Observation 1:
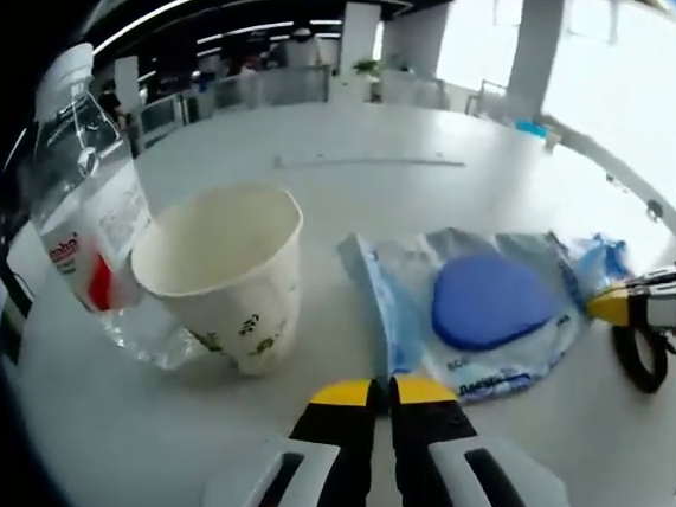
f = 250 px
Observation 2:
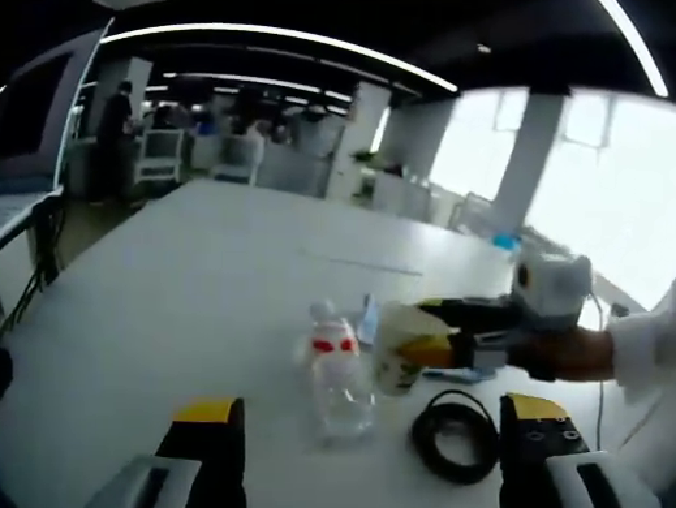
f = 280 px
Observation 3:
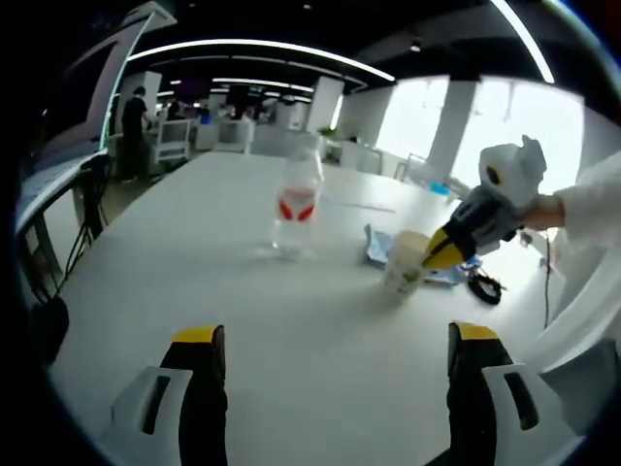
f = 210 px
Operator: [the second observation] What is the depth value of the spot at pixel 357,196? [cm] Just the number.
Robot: 383.0
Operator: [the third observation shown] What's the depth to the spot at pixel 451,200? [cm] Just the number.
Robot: 119.4
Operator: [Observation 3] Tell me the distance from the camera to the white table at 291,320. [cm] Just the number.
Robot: 20.7
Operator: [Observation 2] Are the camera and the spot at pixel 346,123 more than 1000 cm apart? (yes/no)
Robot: No.
